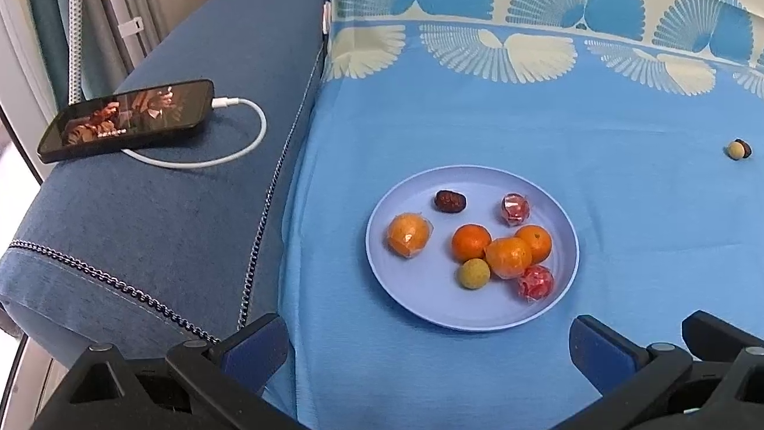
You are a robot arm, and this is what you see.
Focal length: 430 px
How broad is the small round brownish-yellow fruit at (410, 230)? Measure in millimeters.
38 millimeters
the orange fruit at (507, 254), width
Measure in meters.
0.039 meters
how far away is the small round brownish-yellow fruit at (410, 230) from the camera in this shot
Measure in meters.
0.395 meters
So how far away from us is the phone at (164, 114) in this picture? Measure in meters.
0.292 meters
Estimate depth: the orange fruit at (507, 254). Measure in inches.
14.5 inches
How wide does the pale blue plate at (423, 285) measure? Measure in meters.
0.199 meters
